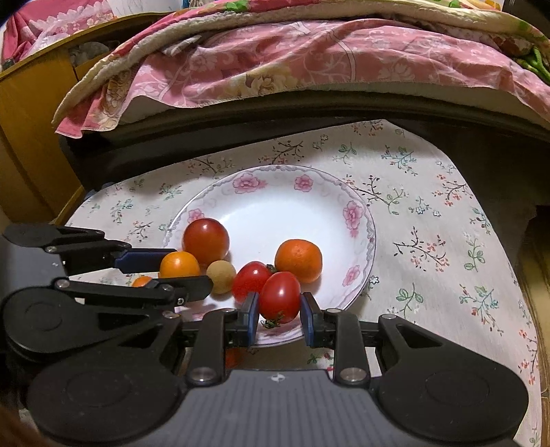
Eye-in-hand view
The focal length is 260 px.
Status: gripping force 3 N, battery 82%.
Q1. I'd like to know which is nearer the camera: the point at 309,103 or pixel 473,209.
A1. pixel 473,209

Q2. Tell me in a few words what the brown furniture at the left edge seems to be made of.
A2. It seems to be wood.

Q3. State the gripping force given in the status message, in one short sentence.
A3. The gripping force is 3 N.

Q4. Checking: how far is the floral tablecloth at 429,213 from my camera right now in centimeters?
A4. 22.7 cm

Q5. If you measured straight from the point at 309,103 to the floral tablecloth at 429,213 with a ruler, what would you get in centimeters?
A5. 19.4 cm

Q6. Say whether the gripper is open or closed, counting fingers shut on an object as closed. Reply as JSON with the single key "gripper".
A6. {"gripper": "closed"}

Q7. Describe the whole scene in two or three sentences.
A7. A black gripper reaches over a white plate with pink flowers, which holds several round red and orange items that look like tomatoes. The plate sits on a pale cloth with a small floral print. Behind it is a dark piece of furniture draped with pink patterned fabric, with some brown wood at the left.

